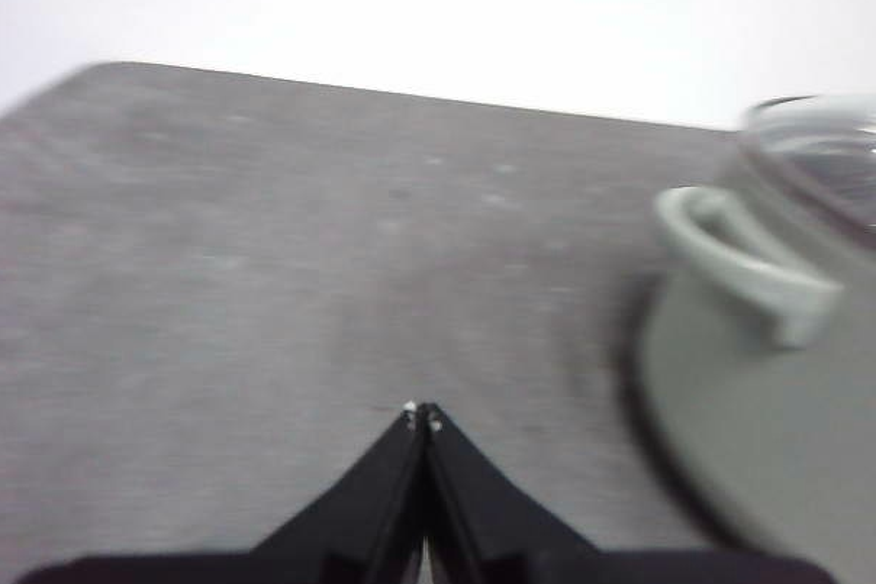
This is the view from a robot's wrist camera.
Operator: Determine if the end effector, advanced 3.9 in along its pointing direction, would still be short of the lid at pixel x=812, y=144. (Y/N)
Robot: Y
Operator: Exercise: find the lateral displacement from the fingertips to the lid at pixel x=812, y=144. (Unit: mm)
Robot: 185 mm to the right
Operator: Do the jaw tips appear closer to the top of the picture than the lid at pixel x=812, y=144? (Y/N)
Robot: N
